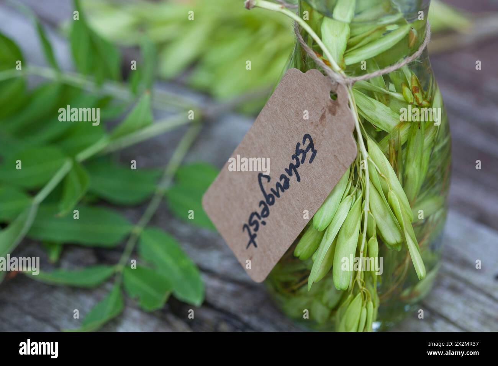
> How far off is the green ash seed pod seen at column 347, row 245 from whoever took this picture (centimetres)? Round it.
The camera is 28 cm from the green ash seed pod seen at column 347, row 245.
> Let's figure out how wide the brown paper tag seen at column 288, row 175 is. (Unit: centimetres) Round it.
4 cm wide.
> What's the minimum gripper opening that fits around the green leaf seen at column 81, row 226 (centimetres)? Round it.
I'd estimate 2 cm.
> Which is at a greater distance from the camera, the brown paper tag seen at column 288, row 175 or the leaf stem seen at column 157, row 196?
The farther one is the leaf stem.
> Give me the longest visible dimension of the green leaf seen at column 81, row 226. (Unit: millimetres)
Roughly 49 mm at its longest.
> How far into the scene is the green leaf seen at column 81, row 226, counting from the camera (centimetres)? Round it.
38 cm or so.
